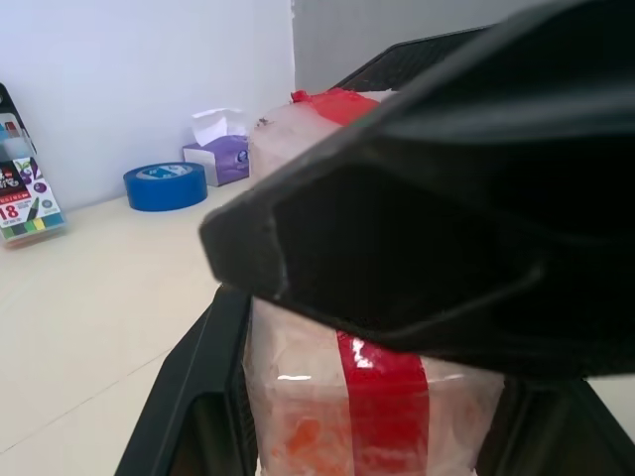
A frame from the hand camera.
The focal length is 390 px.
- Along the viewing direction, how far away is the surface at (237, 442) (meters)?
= 0.061
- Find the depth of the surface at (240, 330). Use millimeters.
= 66
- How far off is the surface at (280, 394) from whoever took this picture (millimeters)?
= 60
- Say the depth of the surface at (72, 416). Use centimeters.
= 23.8
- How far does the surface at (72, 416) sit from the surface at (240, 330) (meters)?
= 0.240
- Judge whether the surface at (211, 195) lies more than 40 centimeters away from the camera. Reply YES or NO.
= YES
